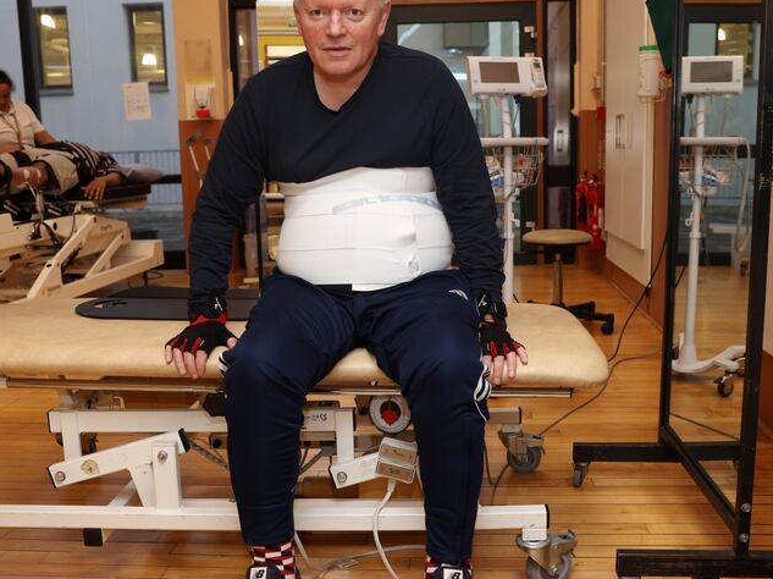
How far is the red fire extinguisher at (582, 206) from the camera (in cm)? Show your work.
Endpoints: (582, 175), (582, 230)
Actual span ~ 32.7 cm
Span in the image = 230 - 175 = 55 px
Focal length ~ 870 px
Depth = focal length * actual span / span in the image = 870 * 32.7 / 55 = 517.3 cm
